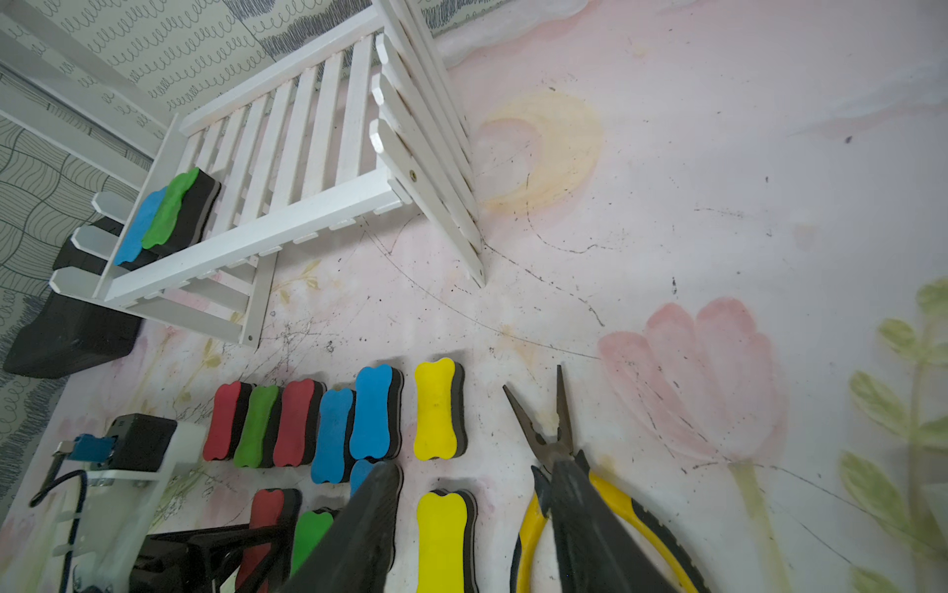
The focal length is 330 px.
Relative to the gripper, the yellow eraser located at (441, 539) is on the left.
Seen from the wrist camera, the blue eraser located at (134, 232) is offset from the fingertips by 11.2 inches to the left.
Depth aside, aligning with the green eraser located at (169, 211) needs a move of 9.5 inches to the left and 0.9 inches up.
The approach-axis offset between the TCP and the green eraser located at (169, 211) is 7.8 inches.
The remaining forward travel before the fingers are even with the yellow eraser located at (441, 539) is 2.7 inches.
Along the gripper's pointing direction, the blue eraser located at (134, 232) lies ahead of the fingertips by 8.0 inches.
